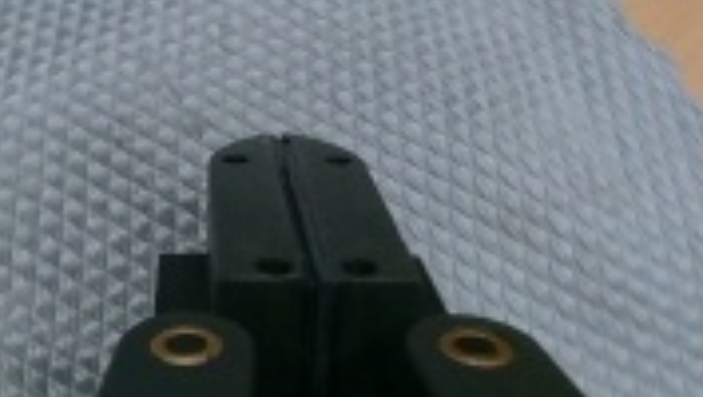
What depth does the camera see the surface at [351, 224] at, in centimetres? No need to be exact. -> It's roughly 8 cm from the lens.
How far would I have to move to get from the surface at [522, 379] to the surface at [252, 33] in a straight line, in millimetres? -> About 77 mm.
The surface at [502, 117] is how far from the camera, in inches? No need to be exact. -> About 5 in.
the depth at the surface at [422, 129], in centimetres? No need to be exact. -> Around 13 cm.
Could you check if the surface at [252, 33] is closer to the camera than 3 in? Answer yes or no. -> No.
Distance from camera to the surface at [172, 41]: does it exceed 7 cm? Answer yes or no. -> Yes.
